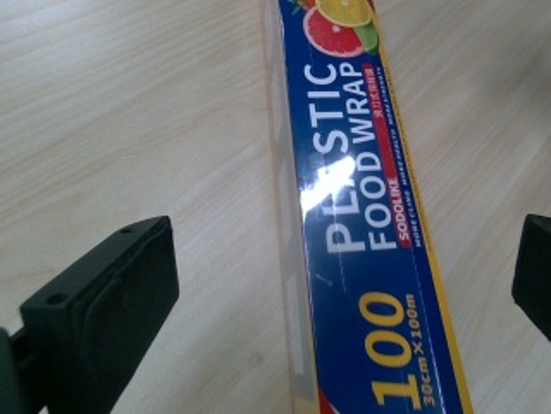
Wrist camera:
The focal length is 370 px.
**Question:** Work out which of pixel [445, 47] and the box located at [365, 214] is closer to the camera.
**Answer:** the box located at [365, 214]

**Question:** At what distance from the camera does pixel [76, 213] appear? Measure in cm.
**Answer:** ~17.2 centimeters

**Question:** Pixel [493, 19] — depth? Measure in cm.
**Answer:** ~27.6 centimeters

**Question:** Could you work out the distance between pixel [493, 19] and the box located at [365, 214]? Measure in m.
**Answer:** ~0.248 meters

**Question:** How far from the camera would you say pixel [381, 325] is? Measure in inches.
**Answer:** ~4.7 inches

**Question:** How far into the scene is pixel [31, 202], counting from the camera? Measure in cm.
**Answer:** ~17.2 centimeters

